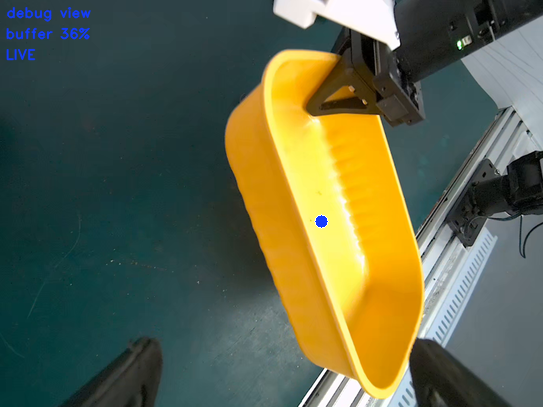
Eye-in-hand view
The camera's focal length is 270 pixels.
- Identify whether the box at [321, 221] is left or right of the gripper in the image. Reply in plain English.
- Right, no doubt.
